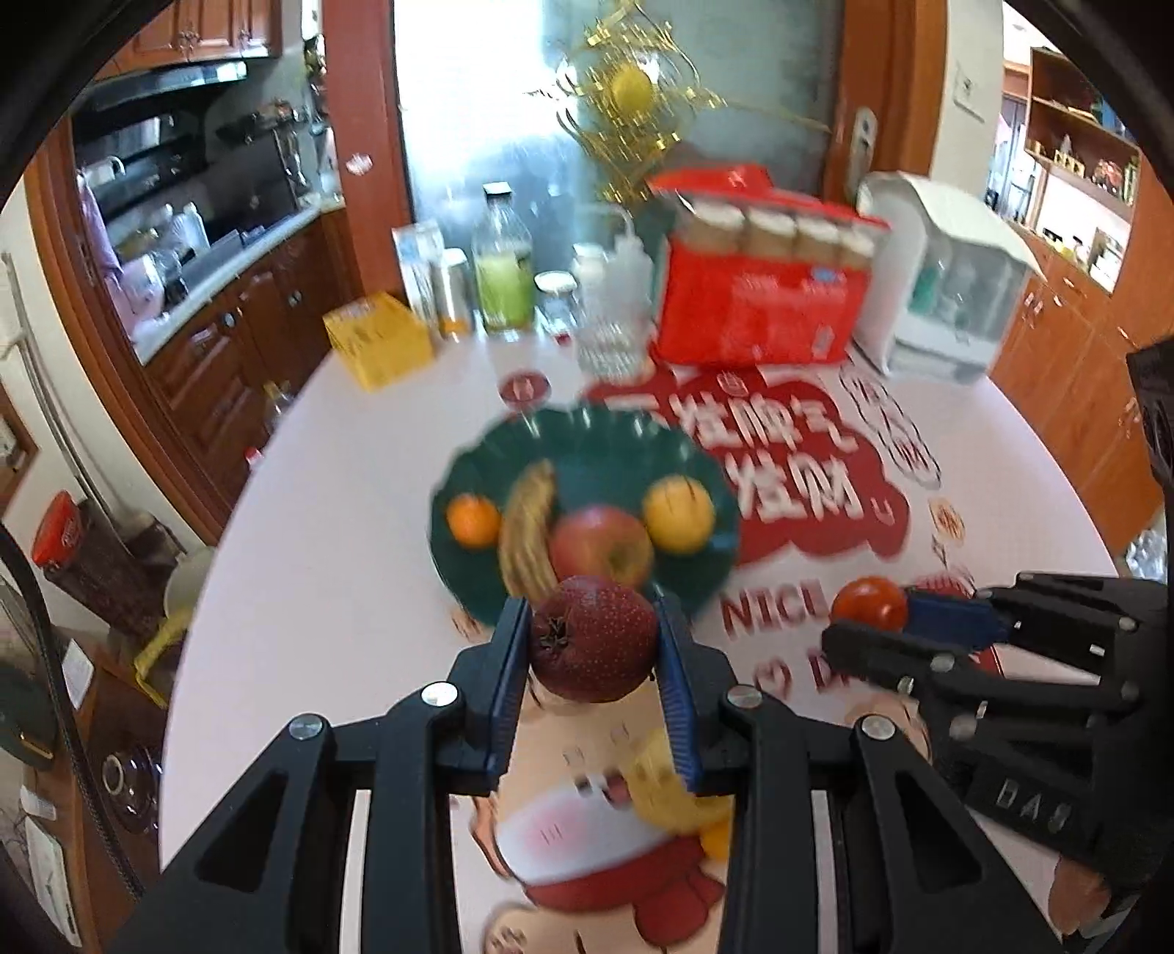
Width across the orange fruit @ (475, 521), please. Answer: Maybe 40 millimetres.
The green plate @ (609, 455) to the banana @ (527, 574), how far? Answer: About 155 millimetres.
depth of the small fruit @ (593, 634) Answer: Around 101 millimetres.
